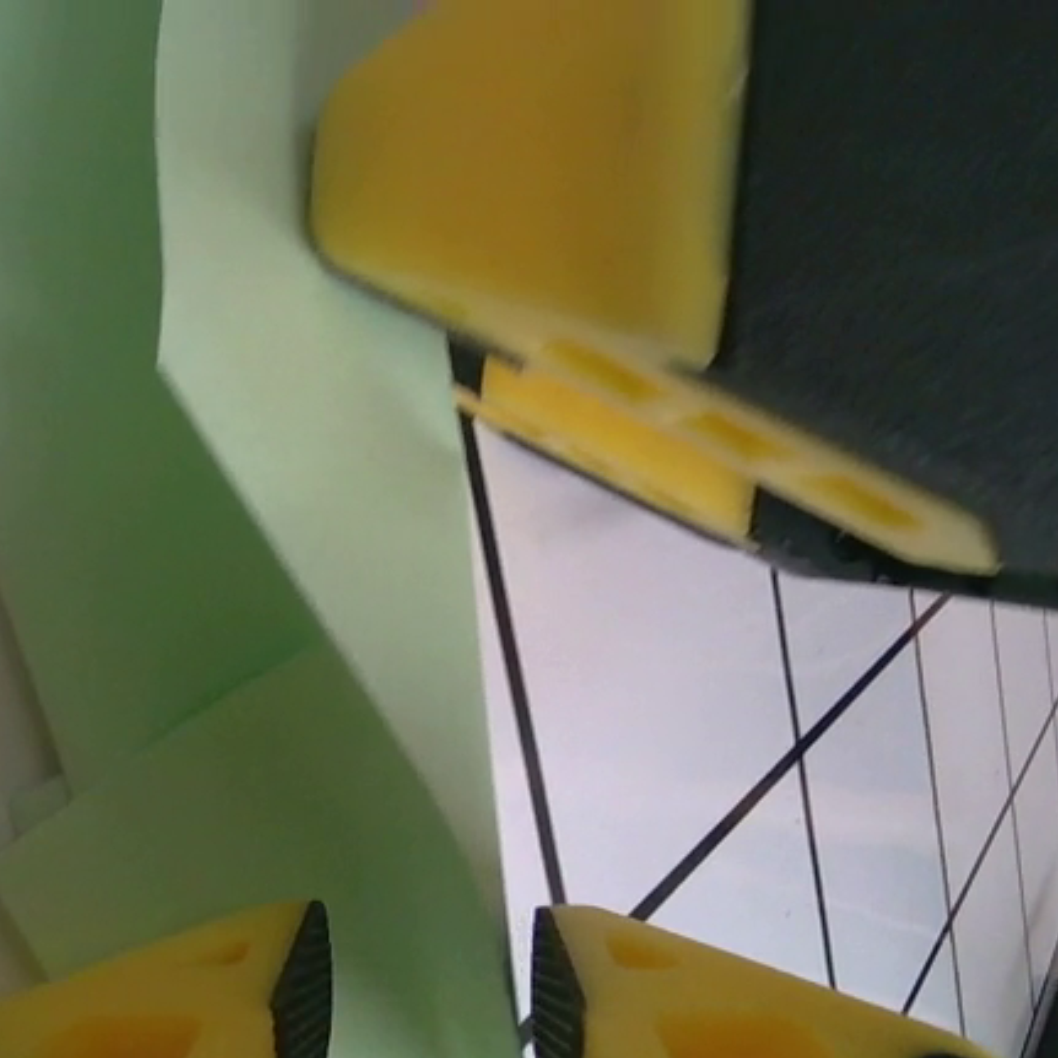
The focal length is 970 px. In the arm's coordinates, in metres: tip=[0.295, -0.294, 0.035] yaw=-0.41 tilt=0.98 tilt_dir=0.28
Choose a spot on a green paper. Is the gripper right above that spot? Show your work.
Green paper: at (283, 796)
Going straight down, the gripper lands at: (269, 910)
Gap right in the picture ≈ 0.001 m
Gap up in the picture ≈ 0.012 m
Picture right, in the arm's axes = (cos(yaw), sin(yaw)) = (cos(-0.41), sin(-0.41)) = (0.917, -0.399)
Picture up, in the arm's axes = (-sin(yaw), cos(yaw)) = (0.399, 0.917)
Move = gap right × picture right + gap up × picture up = 0.001 × (0.917, -0.399) + 0.012 × (0.399, 0.917) = (0.006, 0.011) m
New position = tip + move = (0.295, -0.294) + (0.006, 0.011) = (0.301, -0.283) m
Length of the move = √(0.006² + 0.011²) = 0.013 m
Lined up (within 0.02 m)? 0.013 < 0.02, so yes
